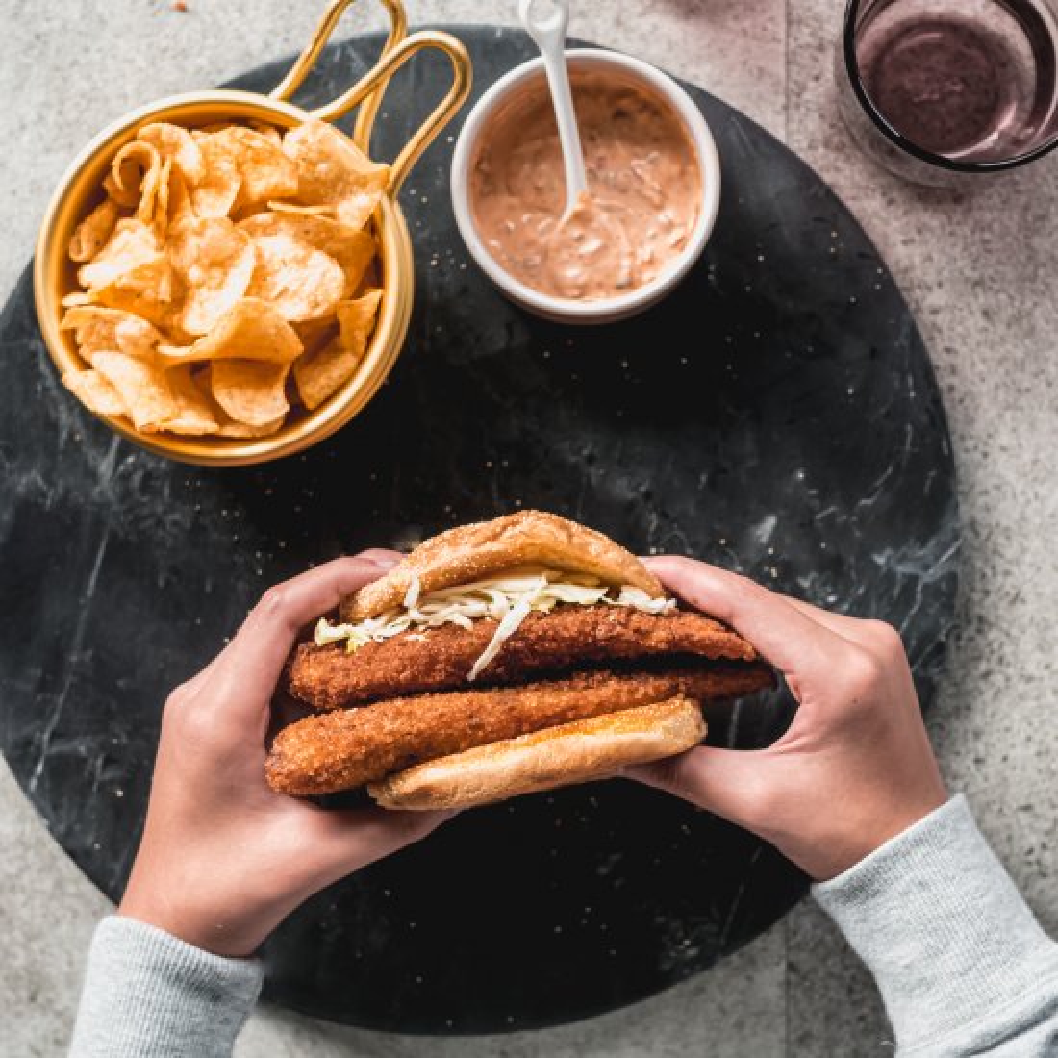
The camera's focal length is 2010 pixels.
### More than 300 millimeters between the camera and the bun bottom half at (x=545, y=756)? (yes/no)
yes

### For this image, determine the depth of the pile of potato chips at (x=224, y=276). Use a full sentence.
By my estimate, the pile of potato chips at (x=224, y=276) is 701 millimeters from the camera.

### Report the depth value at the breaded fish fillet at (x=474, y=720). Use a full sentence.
In camera coordinates, the breaded fish fillet at (x=474, y=720) has a depth of 656 millimeters.

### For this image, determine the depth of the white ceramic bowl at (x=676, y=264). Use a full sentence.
The distance between the lens and the white ceramic bowl at (x=676, y=264) is 734 millimeters.

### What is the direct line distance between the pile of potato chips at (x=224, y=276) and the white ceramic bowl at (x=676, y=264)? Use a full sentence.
The distance of the pile of potato chips at (x=224, y=276) from the white ceramic bowl at (x=676, y=264) is about 163 millimeters.

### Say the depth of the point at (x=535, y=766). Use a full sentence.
The point at (x=535, y=766) lies at roughly 637 millimeters from the camera.

